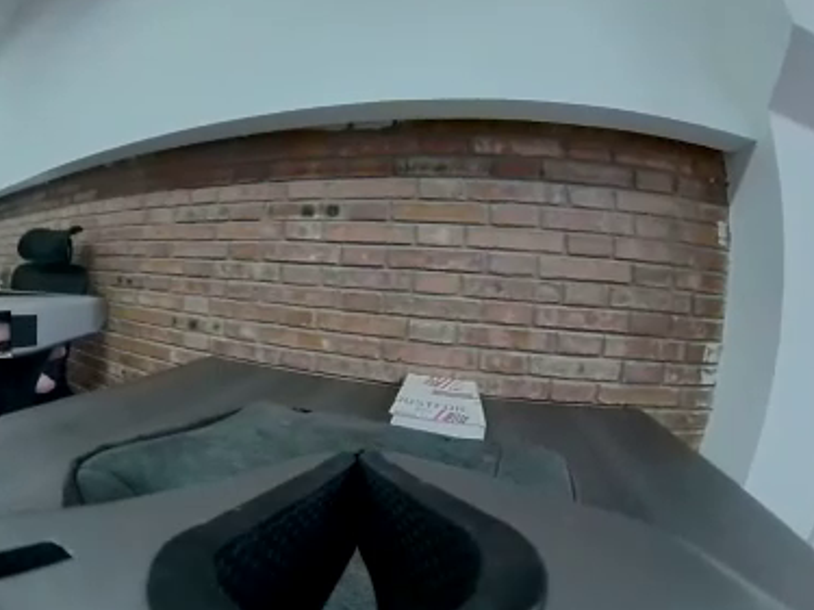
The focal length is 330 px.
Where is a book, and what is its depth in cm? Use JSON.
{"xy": [443, 404], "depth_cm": 62.8}
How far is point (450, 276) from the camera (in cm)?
76.5
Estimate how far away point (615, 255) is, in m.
0.656
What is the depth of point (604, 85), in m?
0.532
